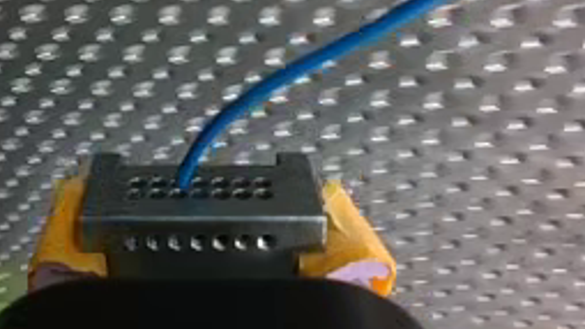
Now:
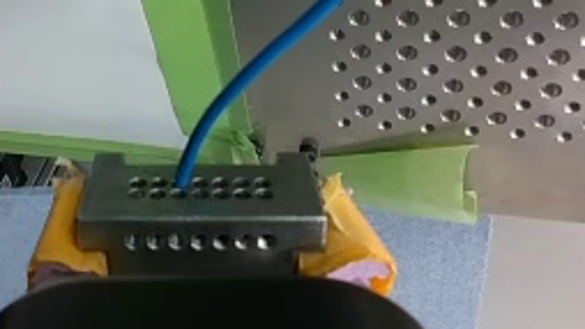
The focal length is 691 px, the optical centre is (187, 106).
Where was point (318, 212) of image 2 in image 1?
on the gripper
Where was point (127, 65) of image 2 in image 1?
out of view
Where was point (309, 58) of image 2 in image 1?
out of view
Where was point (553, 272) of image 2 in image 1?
out of view
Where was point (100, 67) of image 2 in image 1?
out of view
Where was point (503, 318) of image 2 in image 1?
out of view
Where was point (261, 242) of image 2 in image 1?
moved
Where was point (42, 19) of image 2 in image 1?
out of view
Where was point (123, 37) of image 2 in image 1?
out of view
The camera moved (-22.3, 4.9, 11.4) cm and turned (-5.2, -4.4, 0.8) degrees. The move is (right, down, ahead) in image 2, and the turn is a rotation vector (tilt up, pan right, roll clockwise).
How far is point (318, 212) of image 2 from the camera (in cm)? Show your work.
Match in image 1: it moves with the camera, so can't triangulate
Estimated depth ≈ 11.4 cm
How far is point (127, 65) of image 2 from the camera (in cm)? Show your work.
Match in image 1: out of view, so can't triangulate
Estimated depth ≈ 37.2 cm
